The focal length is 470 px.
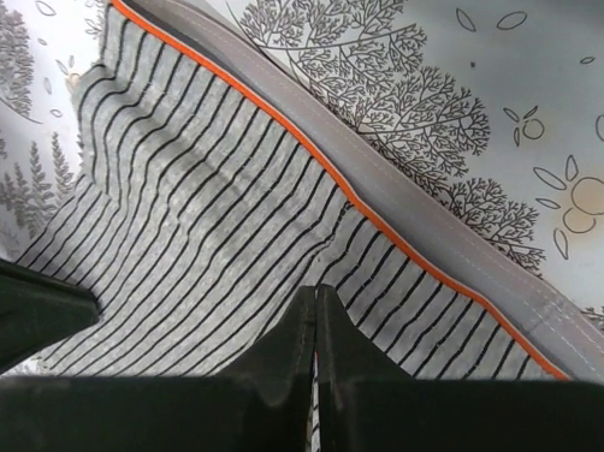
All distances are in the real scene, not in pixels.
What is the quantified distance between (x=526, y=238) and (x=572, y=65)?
0.161 ft

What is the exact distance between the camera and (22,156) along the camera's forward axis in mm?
241

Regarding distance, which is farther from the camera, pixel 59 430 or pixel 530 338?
pixel 530 338

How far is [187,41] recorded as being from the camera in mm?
166

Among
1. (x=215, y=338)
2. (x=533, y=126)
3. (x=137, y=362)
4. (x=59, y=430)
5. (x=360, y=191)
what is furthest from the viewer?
(x=137, y=362)

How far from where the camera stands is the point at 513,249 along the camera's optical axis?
5.51 inches

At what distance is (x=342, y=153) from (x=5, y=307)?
158 millimetres

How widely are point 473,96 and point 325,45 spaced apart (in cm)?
4.9

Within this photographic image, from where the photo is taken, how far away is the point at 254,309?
0.590ft

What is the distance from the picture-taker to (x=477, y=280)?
0.144 m

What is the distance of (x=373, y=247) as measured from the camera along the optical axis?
0.155m

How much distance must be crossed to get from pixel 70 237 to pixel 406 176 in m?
0.171

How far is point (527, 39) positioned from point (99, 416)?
133 mm

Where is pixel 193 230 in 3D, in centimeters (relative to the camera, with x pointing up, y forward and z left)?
(-0.2, 18.0, 4.1)

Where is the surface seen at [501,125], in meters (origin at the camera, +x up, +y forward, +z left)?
(0.029, 0.133, -0.057)

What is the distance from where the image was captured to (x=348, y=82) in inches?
5.93

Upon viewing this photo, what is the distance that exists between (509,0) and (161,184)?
12.8 cm

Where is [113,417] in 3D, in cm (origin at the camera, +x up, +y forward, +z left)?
(-1.3, 3.3, 1.3)

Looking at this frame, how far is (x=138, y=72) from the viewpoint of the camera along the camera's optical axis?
17.5cm

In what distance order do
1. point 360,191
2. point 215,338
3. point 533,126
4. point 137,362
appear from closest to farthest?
point 533,126 < point 360,191 < point 215,338 < point 137,362

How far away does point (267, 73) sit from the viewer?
161 mm

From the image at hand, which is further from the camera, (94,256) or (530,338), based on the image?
(94,256)

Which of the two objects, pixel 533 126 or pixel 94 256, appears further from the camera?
pixel 94 256
